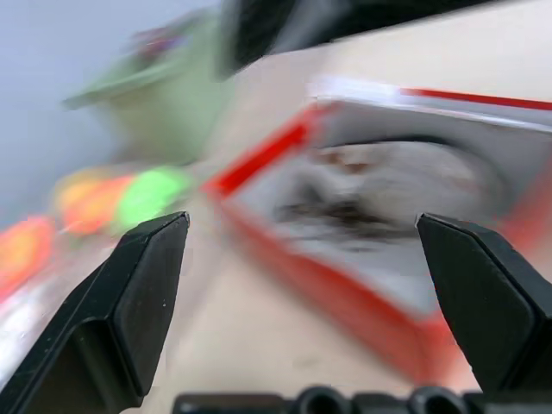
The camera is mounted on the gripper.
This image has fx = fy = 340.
Q: How much distance separates the camera from point 493,366? Round it. Tell me briefly.
A: Roughly 7 centimetres.
Q: In terms of distance to the camera, which is greater: point 164,260 or point 89,210? Tell me briefly.
A: It would be point 89,210.
Q: What's the difference between how far point 276,151 is and how far point 392,165 is from the camera? Round it. Tell me briefly.
A: Around 5 centimetres, I think.
Q: Next: point 109,374 or point 183,187, which is closer to the camera? Tell me briefly.
A: point 109,374
Q: If you stretched a string from point 183,187 straight to point 276,151, how long would it be? Round it. Tell me briefly.
A: About 16 centimetres.
Q: What's the length of the vector from point 109,374 to point 89,210? Round it. Tell me briefly.
A: It's about 43 centimetres.
